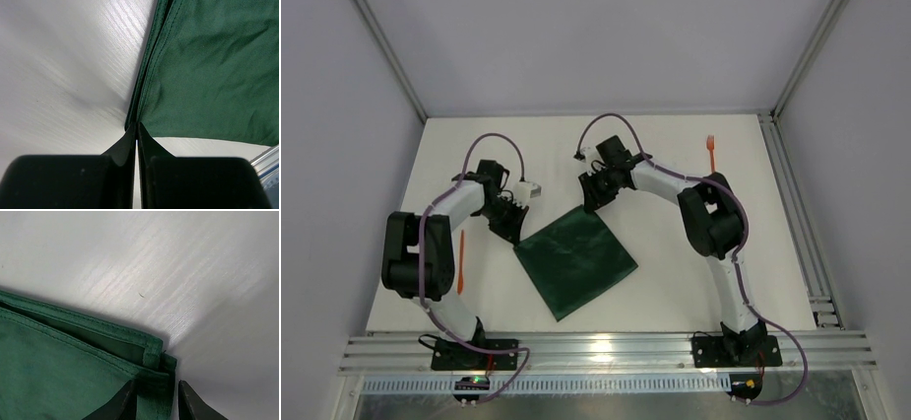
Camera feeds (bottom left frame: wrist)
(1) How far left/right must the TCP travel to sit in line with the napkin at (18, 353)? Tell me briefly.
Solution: Roughly 9.2 centimeters left.
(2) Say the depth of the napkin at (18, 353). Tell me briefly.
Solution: Looks like 18.4 centimeters.
